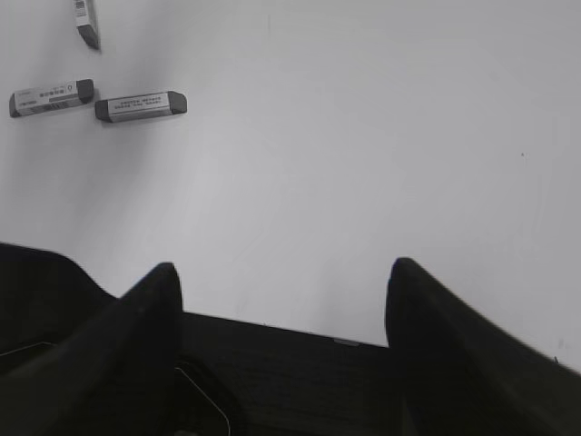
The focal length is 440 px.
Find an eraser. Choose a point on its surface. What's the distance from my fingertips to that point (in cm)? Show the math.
Where the fingertips would meet: pixel (287, 294), depth ≈ 12.1 cm
Eraser: pixel (34, 100), depth ≈ 32.9 cm
Forward = object depth − fingertip depth = 32.9 − 12.1 = 20.8 cm
Right of the fingertips ≈ -18.7 cm
Down from the fingertips ≈ -9.9 cm
Total distance = √(forward² + right² + down²) = √(20.8² + (-18.7)² + (-9.9)²) = 29.7 cm
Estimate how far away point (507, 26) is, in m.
0.377
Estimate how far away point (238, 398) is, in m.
0.906
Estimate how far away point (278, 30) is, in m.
0.367
